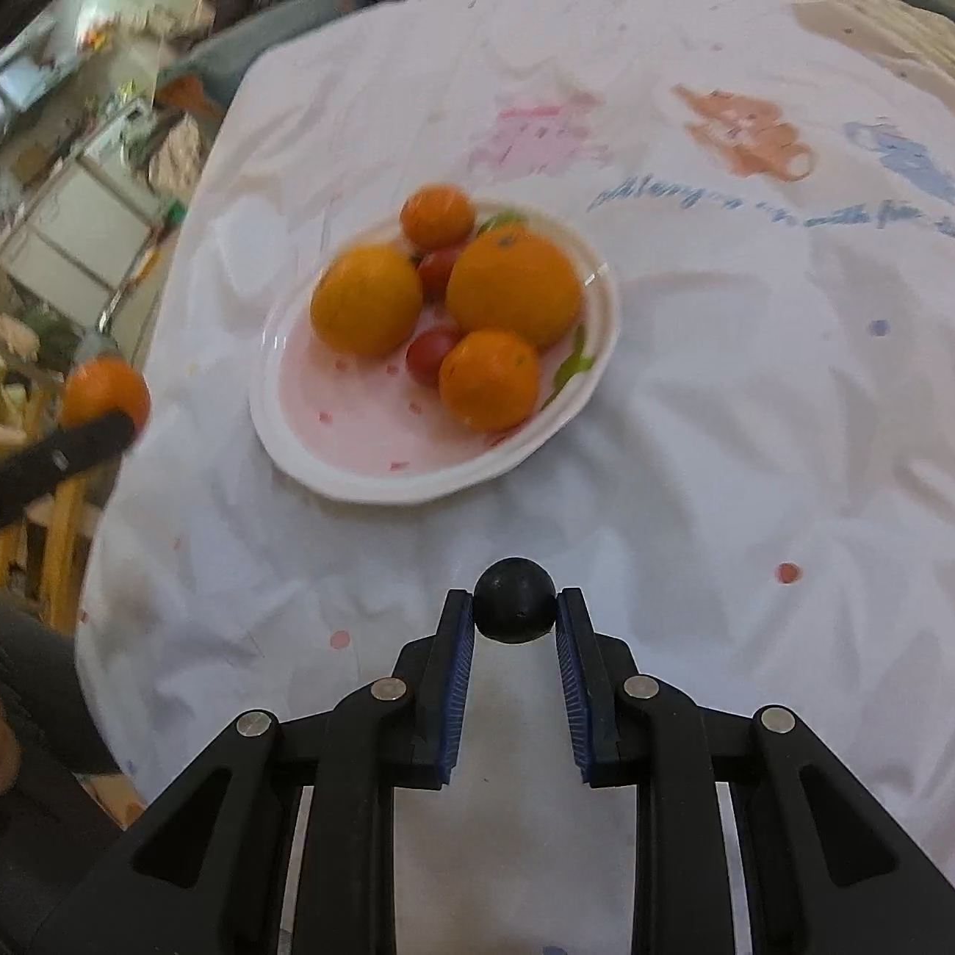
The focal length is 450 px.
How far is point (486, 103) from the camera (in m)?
0.29
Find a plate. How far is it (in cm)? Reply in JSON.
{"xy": [357, 474], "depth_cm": 18.8}
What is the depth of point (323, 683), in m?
0.18
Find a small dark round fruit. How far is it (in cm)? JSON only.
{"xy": [516, 602], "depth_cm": 11.8}
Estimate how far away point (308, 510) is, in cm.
21.1
